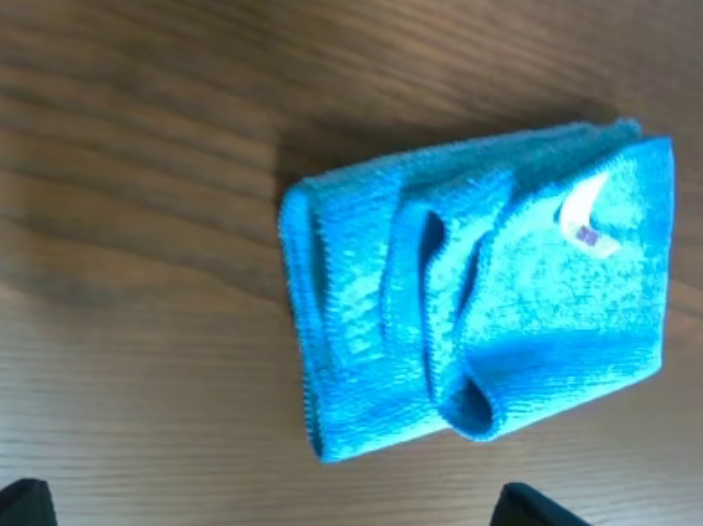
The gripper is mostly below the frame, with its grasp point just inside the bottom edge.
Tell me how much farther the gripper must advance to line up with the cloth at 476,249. ~111 millimeters
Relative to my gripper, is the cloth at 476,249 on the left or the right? Right
